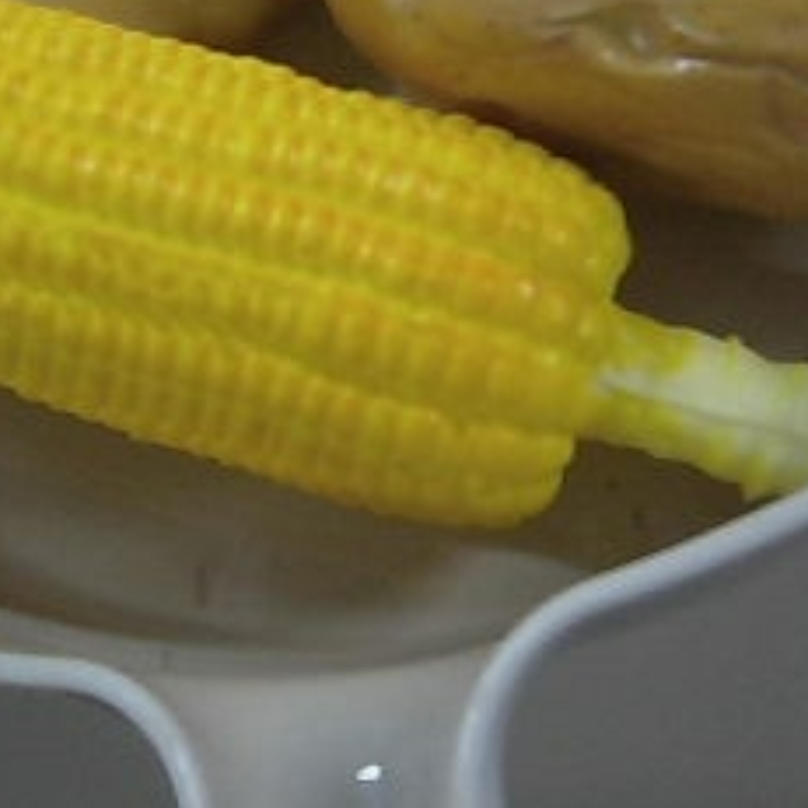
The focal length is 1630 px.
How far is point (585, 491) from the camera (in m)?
0.189
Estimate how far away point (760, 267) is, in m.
0.197
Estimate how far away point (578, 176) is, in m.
0.172
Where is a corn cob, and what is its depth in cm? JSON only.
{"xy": [253, 267], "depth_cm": 16.5}
